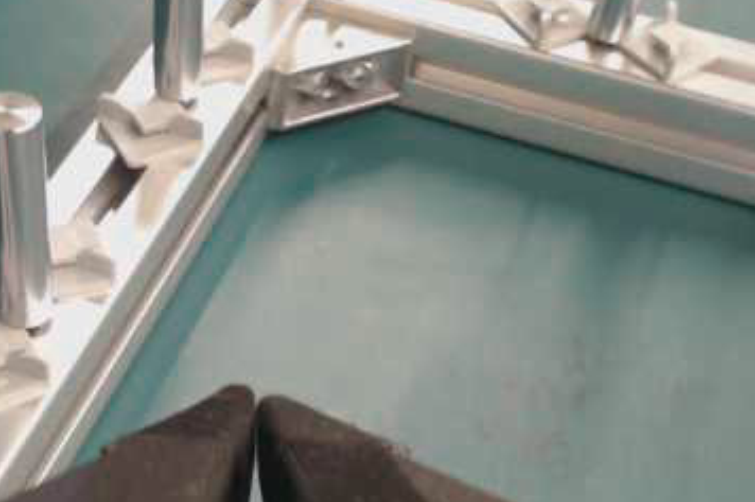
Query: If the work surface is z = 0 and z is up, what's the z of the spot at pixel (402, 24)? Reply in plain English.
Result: Its height is 0.9 in.
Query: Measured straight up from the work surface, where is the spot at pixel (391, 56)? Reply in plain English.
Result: Its height is 0.7 in.
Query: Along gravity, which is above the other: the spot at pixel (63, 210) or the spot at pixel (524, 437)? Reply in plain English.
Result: The spot at pixel (63, 210) is higher.
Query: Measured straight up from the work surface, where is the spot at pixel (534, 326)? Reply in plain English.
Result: It's 0.0 in up.
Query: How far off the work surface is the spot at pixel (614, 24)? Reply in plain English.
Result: Its height is 1.3 in.
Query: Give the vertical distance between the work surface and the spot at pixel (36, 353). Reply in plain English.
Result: Its height is 1.3 in.
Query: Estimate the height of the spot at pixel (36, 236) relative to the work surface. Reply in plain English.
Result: It's 2.0 in up.
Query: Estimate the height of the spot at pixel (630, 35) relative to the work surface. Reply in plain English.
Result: Its height is 1.2 in.
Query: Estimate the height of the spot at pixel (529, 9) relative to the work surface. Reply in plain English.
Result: It's 1.1 in up.
